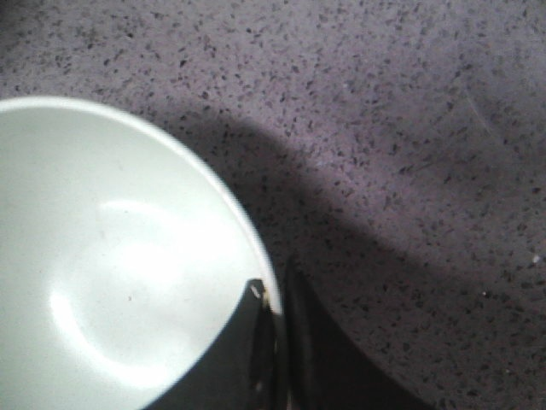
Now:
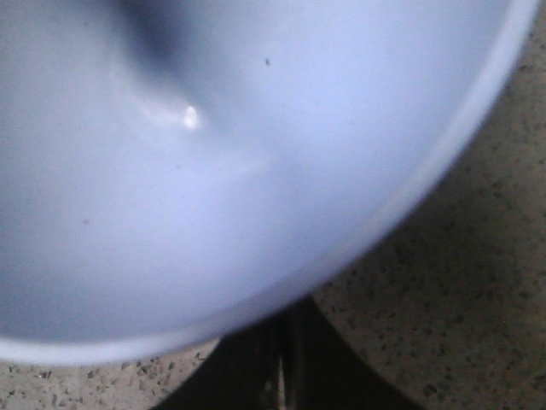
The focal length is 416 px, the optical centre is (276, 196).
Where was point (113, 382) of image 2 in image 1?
out of view
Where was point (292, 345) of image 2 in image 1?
on the gripper
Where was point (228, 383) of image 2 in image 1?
on the gripper
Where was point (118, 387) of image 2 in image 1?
out of view
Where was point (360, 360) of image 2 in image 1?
on the gripper
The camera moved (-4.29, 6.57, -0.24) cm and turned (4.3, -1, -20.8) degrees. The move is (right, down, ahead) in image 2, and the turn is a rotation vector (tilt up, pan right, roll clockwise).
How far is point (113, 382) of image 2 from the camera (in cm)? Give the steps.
In image 1: out of view, so can't triangulate
Depth ≈ 15.2 cm
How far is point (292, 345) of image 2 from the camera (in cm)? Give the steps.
In image 1: it moves with the camera, so can't triangulate
Depth ≈ 8.1 cm
